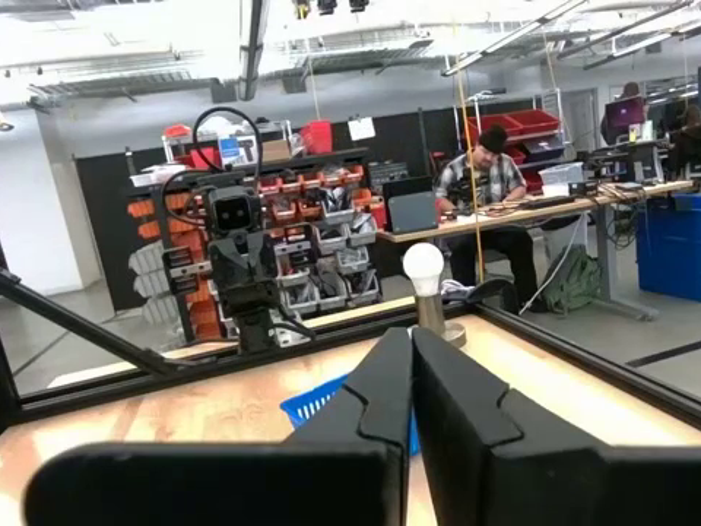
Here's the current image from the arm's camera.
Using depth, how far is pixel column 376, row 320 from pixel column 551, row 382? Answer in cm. 33.5 centimetres
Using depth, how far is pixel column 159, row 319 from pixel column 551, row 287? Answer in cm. 231.3 centimetres
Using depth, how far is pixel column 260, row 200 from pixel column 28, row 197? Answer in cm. 477.6 centimetres
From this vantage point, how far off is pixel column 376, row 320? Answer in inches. 31.5 inches
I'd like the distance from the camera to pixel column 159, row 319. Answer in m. 2.678 metres
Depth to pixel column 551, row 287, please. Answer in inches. 112.3 inches
